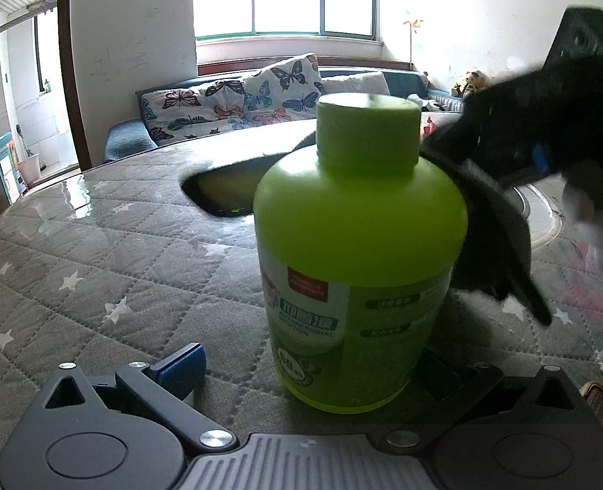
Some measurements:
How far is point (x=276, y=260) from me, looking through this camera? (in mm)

92 millimeters

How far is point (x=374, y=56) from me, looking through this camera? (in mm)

2799 millimeters

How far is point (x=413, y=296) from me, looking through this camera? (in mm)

85 millimeters

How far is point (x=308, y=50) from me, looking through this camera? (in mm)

2475 millimeters

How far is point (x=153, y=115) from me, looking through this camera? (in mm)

1483 millimeters

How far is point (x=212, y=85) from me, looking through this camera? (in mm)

1569 millimeters

